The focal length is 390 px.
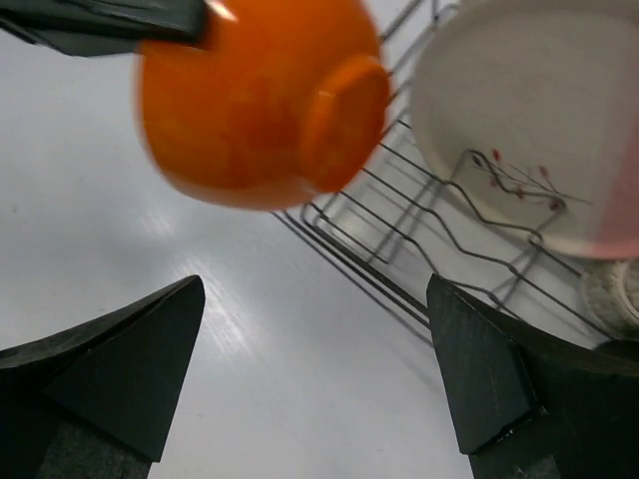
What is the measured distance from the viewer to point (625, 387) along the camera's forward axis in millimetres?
49

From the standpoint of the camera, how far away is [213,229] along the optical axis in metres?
0.40

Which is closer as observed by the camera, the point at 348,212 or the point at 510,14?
the point at 510,14

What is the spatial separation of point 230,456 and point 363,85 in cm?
33.4

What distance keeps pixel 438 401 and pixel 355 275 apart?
0.13 metres

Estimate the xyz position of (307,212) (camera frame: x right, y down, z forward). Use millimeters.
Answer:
(-20, -25, 388)

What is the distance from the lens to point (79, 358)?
0.08 meters

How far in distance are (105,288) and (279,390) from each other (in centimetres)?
20.7

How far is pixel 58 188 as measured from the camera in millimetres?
433

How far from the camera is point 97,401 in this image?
0.275 ft

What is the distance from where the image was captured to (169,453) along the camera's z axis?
13.78 inches

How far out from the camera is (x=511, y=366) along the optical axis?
3.16 inches

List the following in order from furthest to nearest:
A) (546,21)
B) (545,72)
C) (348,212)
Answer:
(348,212)
(545,72)
(546,21)

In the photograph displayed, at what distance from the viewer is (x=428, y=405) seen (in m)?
0.33

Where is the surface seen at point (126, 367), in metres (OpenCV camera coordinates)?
(-0.049, 0.032, 0.095)

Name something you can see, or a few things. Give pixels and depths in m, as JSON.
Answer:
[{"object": "sprig drawing", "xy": [520, 181], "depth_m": 0.296}]

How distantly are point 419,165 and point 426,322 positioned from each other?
15.0 cm

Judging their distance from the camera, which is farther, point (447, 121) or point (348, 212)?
point (348, 212)
